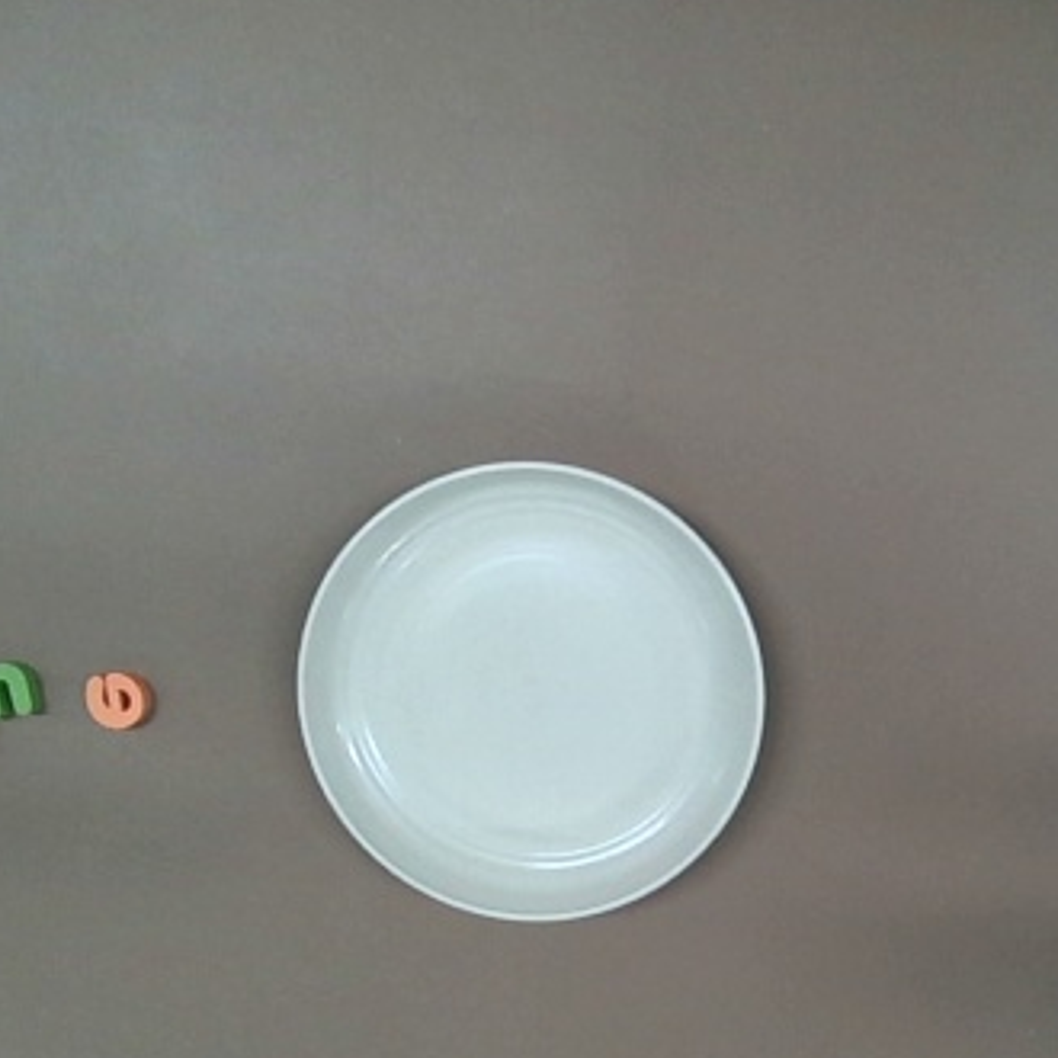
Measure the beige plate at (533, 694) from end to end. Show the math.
Physical size ≈ 20.0 cm
Edge pixels: (296, 692), (764, 692)
Size in the image = 764 - 296 = 468 px
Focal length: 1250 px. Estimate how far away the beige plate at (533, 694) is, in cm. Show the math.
Distance = focal length · physical size / size in the image = 1250 · 20.0 / 468 = 53.4 cm
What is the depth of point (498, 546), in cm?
53.5
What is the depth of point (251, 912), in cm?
57.4
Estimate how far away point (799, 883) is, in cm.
56.7
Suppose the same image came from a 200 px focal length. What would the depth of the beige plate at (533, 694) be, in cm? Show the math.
Distance = focal length · physical size / size in the image = 200 · 20.0 / 468 = 8.5 cm
